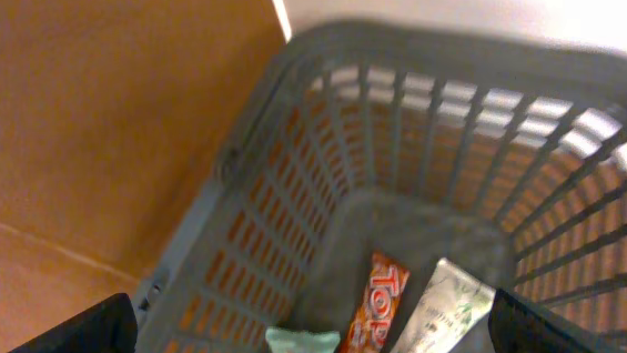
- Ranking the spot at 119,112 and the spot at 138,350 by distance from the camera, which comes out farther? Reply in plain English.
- Out of the spot at 119,112 and the spot at 138,350, the one further from the camera is the spot at 119,112.
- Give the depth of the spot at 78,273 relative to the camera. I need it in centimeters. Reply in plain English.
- The photo places the spot at 78,273 at a depth of 35.5 cm.
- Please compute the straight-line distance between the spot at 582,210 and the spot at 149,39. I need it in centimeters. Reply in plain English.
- The segment joining the spot at 582,210 and the spot at 149,39 has a length of 43.6 cm.
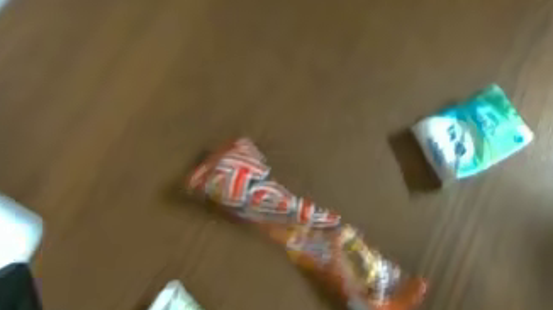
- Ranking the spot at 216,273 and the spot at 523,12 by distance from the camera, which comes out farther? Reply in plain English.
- Out of the spot at 216,273 and the spot at 523,12, the one further from the camera is the spot at 523,12.
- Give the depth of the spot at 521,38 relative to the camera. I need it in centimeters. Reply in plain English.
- The photo places the spot at 521,38 at a depth of 47.8 cm.
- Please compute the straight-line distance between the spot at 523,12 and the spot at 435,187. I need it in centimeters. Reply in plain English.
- The segment joining the spot at 523,12 and the spot at 435,187 has a length of 19.7 cm.
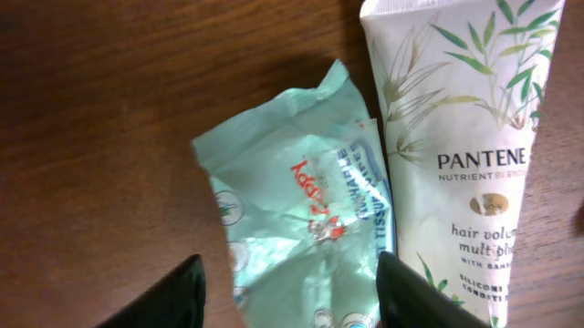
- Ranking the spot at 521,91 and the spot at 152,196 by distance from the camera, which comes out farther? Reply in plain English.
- Out of the spot at 521,91 and the spot at 152,196, the one further from the camera is the spot at 152,196.
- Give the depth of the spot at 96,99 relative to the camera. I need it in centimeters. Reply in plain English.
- The photo places the spot at 96,99 at a depth of 13.3 cm.
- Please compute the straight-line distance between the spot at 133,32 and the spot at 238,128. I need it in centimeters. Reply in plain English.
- The segment joining the spot at 133,32 and the spot at 238,128 has a length of 7.1 cm.
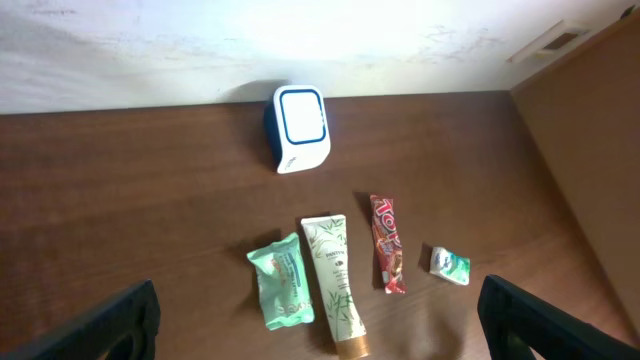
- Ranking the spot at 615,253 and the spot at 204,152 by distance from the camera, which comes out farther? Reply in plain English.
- Out of the spot at 615,253 and the spot at 204,152, the one further from the camera is the spot at 615,253.
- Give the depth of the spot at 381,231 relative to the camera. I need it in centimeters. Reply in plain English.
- The photo places the spot at 381,231 at a depth of 58.0 cm.
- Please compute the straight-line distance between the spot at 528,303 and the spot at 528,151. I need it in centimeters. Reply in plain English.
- The segment joining the spot at 528,303 and the spot at 528,151 has a length of 101.9 cm.
